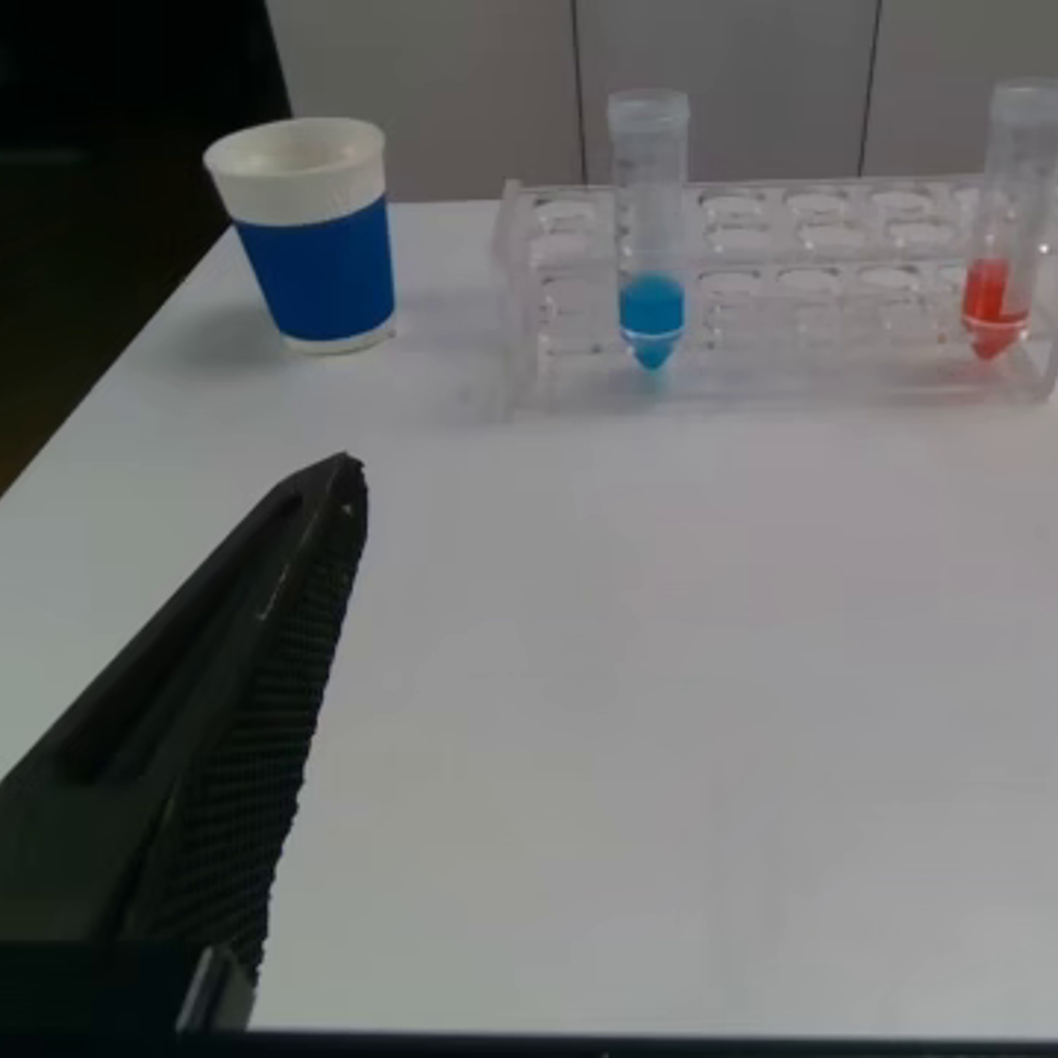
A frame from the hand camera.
[INFO] estimated width of the blue-sleeved paper cup: 6.3 centimetres
[INFO] camera-to-blue-sleeved paper cup distance: 39.7 centimetres
[INFO] real length of the blue-sleeved paper cup: 10.6 centimetres
